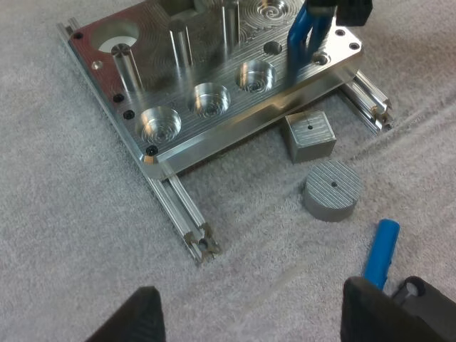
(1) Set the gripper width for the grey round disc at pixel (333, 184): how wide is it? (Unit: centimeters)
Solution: Probably around 4.6cm.
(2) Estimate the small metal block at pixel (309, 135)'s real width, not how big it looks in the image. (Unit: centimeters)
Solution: About 4.6cm, judging by the image.
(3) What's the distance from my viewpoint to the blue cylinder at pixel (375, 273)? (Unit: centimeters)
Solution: 36.1cm or so.
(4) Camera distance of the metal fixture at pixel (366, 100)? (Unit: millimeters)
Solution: That's 439mm.
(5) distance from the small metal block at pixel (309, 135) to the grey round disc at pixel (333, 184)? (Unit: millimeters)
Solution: Straight line: 55mm.
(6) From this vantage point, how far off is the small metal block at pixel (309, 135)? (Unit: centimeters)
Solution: Estimated at 41.1cm.
